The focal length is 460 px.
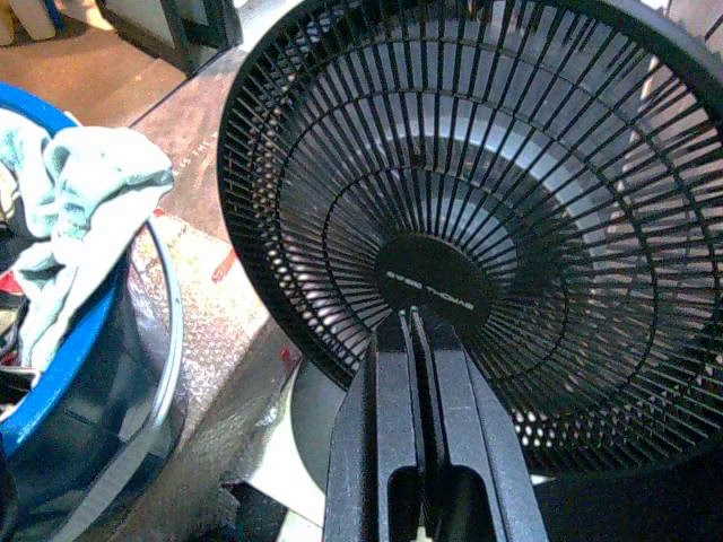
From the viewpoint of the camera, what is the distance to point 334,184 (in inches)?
9.88

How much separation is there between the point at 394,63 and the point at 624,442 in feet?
0.760

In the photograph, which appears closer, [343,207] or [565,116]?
[565,116]

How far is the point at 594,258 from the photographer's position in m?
0.216

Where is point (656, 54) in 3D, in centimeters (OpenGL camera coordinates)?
(10.0, 7.2, -15.4)

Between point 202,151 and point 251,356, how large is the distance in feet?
1.668

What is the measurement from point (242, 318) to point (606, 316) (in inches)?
15.81

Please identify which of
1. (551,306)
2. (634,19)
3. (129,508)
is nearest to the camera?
(634,19)

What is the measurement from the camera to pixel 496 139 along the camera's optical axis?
0.197 meters

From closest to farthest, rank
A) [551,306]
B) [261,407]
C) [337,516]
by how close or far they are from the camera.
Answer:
[337,516]
[551,306]
[261,407]

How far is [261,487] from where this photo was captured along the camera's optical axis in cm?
63.6

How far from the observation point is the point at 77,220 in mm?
232

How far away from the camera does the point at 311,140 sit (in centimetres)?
24.2

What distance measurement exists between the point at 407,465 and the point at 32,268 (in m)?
0.215

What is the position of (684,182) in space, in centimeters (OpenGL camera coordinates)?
(12.2, 3.2, -17.3)

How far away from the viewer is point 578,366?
0.843 feet

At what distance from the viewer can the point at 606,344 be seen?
0.240 m

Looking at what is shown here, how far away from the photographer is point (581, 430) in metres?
0.271

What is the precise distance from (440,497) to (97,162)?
22.8 centimetres

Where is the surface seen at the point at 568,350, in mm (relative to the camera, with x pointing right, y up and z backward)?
(115, -47, -254)

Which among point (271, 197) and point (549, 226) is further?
point (271, 197)

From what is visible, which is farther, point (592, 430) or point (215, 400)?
point (215, 400)

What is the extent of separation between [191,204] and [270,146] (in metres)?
0.621
